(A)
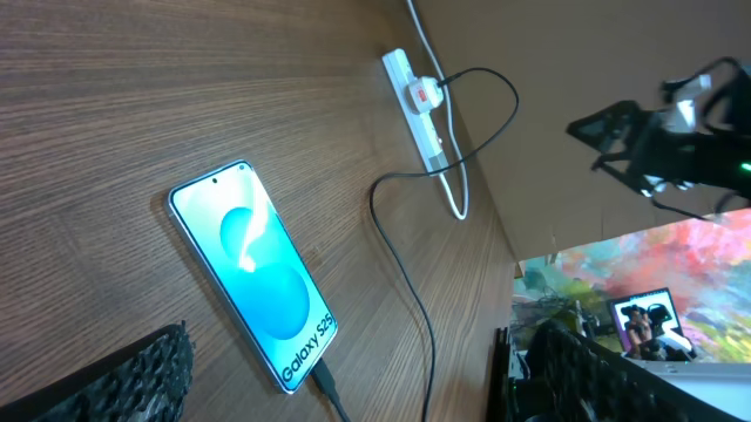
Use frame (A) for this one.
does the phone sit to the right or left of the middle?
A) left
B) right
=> A)
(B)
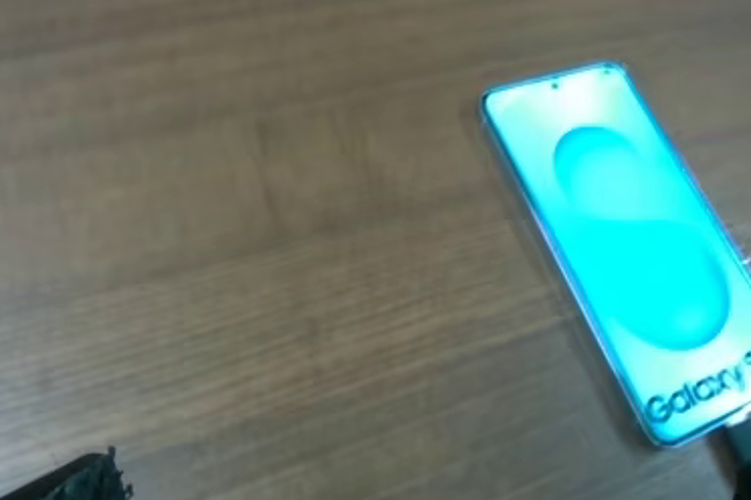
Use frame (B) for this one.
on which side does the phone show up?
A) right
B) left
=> A)
